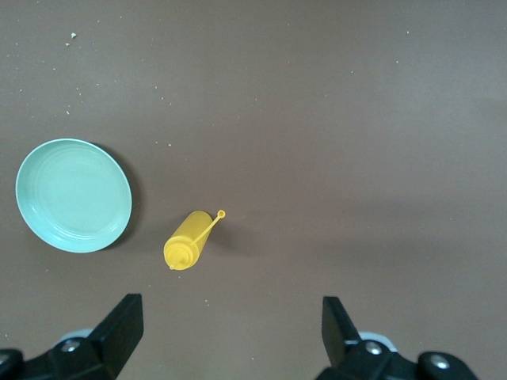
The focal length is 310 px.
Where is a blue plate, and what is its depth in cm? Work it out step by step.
Pixel: (73, 190)
Edges: (30, 152), (117, 238)
Size in the image = √((117 - 30)² + (238 - 152)²) = 122 px
Physical size ≈ 20.0 cm
Distance from the camera = focal length · physical size / size in the image = 310 · 20.0 / 122 = 50.8 cm
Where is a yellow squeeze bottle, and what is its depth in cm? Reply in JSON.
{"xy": [184, 247], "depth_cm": 39.3}
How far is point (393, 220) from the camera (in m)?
0.535
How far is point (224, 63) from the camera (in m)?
0.493
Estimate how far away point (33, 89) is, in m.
0.507
